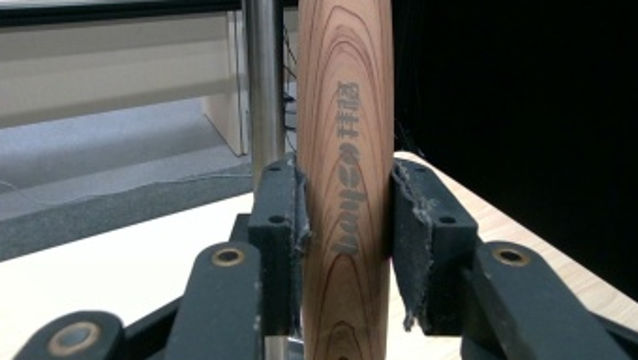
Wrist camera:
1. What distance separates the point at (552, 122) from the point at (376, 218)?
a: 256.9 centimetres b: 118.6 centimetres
b
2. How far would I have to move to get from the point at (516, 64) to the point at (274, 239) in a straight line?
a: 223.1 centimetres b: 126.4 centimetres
b
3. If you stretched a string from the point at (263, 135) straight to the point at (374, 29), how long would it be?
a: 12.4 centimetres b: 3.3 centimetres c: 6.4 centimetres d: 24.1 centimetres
a
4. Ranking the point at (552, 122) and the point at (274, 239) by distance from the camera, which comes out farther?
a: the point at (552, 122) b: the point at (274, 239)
a
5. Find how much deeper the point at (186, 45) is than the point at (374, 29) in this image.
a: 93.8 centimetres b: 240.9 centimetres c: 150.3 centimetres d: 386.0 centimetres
c
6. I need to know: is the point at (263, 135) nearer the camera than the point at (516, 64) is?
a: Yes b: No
a
